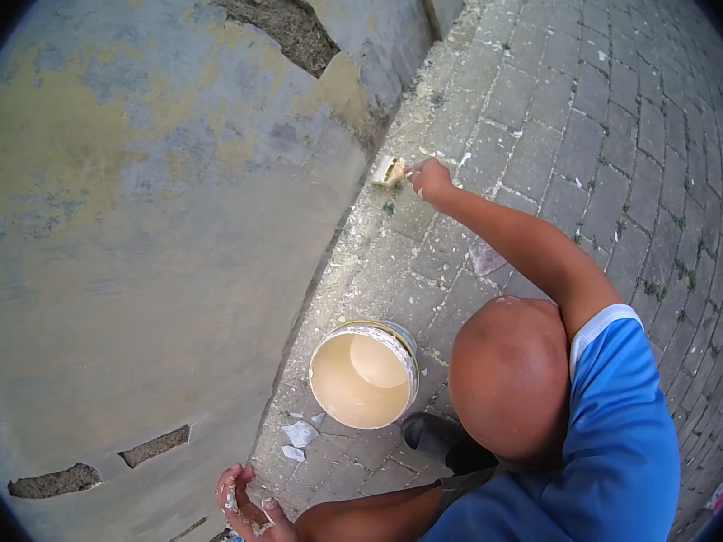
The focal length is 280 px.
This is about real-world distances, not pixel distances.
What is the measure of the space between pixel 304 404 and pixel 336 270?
395mm

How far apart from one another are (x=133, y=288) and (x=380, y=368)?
56.4cm

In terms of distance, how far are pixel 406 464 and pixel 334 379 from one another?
338mm

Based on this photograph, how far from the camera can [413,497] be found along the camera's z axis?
1.088 ft

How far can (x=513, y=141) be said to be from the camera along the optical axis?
1.714 feet

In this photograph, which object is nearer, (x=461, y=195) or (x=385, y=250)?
(x=461, y=195)

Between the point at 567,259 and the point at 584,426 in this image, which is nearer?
the point at 584,426

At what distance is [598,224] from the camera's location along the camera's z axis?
0.44 m

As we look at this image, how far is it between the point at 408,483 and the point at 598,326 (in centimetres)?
72.1

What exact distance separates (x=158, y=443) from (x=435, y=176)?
2.324ft

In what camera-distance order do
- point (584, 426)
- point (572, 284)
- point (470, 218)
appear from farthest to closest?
point (470, 218)
point (572, 284)
point (584, 426)

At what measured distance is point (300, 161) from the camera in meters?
0.42

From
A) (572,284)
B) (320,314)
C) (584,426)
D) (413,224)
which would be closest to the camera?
(584,426)

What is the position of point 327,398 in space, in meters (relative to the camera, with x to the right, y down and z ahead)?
(-0.070, 0.257, 0.520)

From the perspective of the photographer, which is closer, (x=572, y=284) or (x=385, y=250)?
(x=572, y=284)

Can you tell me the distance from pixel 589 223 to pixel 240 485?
0.78m

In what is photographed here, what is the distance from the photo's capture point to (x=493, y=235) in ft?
1.09

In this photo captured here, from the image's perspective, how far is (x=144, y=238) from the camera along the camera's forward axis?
24.6cm

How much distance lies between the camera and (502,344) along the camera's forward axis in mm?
181

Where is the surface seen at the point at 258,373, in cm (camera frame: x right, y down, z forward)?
(-24.8, 24.5, 60.3)

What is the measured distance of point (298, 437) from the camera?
717 millimetres

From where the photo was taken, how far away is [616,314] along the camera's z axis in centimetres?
15.0

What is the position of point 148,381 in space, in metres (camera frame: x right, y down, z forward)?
(-0.321, 0.165, 0.303)
